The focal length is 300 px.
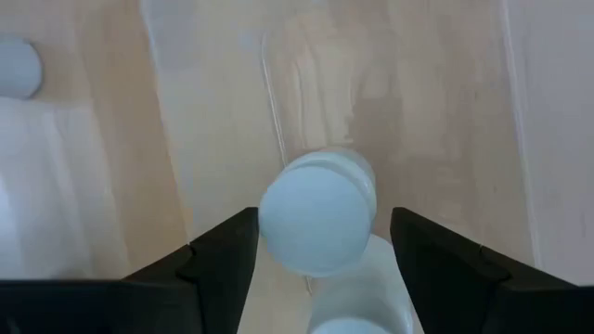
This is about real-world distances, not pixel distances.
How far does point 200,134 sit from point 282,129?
0.05 m

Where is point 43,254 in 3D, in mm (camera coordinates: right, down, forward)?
(-191, 63, 222)

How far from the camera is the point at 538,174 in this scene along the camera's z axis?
0.470 ft

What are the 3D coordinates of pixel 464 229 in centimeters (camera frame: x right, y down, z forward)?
(8.5, 3.1, 15.3)

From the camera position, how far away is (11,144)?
8.50 inches

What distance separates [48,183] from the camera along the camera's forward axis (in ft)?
0.70

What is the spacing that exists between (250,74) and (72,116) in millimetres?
130

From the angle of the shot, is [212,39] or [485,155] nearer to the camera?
[485,155]

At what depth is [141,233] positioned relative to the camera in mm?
199

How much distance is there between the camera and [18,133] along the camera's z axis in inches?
8.40

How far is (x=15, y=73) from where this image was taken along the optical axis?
0.610ft

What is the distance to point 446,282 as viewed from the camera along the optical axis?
0.234ft

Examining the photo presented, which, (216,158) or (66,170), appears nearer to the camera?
(216,158)

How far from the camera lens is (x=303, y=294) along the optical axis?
17.7 cm

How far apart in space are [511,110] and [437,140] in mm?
36

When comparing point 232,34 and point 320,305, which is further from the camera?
point 232,34

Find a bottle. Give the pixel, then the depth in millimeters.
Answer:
(311, 223), 95 millimeters

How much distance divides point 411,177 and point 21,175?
26.8 centimetres
